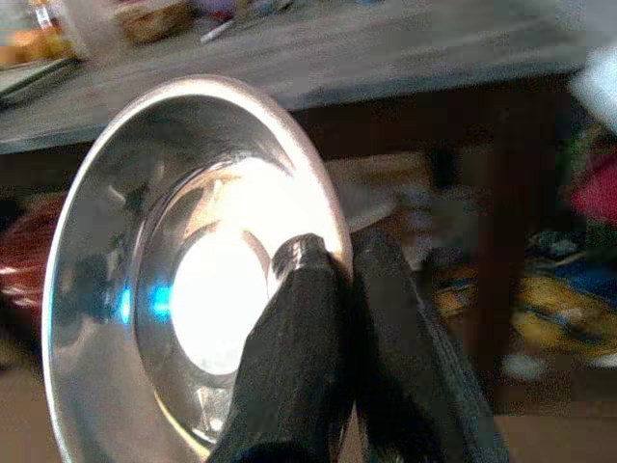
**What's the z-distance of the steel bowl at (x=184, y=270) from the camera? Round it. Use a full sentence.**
The z-distance from the camera to the steel bowl at (x=184, y=270) is 16 cm.

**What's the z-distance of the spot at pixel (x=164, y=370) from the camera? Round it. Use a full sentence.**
The z-distance from the camera to the spot at pixel (x=164, y=370) is 16 cm.

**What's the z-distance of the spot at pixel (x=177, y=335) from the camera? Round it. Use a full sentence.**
The z-distance from the camera to the spot at pixel (x=177, y=335) is 16 cm.

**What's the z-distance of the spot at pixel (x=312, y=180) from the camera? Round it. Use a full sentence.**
The z-distance from the camera to the spot at pixel (x=312, y=180) is 9 cm.

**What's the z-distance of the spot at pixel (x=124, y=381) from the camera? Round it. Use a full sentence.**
The z-distance from the camera to the spot at pixel (x=124, y=381) is 16 cm.

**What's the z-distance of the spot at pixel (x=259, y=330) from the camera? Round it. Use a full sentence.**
The z-distance from the camera to the spot at pixel (x=259, y=330) is 7 cm.

